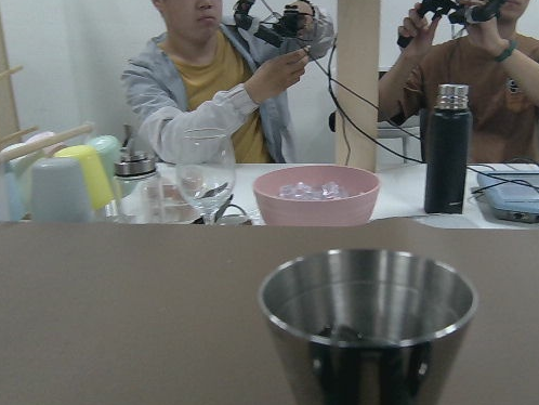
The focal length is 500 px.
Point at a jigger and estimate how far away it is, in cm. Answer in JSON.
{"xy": [368, 384], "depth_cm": 17.3}
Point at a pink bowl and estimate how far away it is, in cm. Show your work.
Pixel: (349, 211)
Edge pixels: (254, 195), (377, 195)
Size in pixels = 377 - 254 = 123 px
Real size ≈ 17.4 cm
Distance = focal length * real size / size in pixels = 500 * 17.4 / 123 = 70.7 cm
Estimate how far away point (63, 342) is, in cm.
36.5
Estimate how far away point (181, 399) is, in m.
0.308
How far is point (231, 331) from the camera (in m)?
0.375
